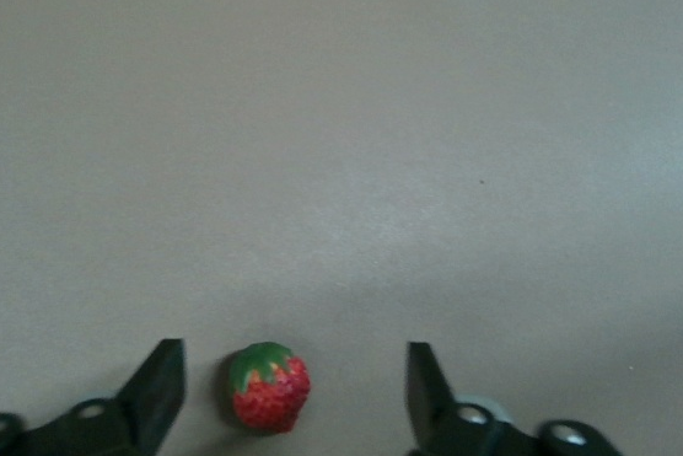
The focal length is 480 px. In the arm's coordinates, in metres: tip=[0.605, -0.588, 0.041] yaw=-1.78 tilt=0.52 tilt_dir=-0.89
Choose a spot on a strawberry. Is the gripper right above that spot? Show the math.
Strawberry: pixel (268, 376)
Where the gripper would land: (284, 375)
Error right in the image ≈ -0.006 m
Error up in the image ≈ 0.000 m
Image right, in the arm's axes = (cos(yaw), sin(yaw)) = (cos(-1.78), sin(-1.78)) = (-0.208, -0.978)
Image up, in the arm's axes = (-sin(yaw), cos(yaw)) = (0.978, -0.208)
Move = error right · image right + error up · image up = -0.006 · (-0.208, -0.978) + 0.000 · (0.978, -0.208) = (0.001, 0.006) m
New position = tip + move = (0.605, -0.588) + (0.001, 0.006) = (0.606, -0.582) m
Length of the move = √(0.001² + 0.006²) = 0.006 m
Lined up (within 0.02 m)? 0.006 < 0.02, so yes
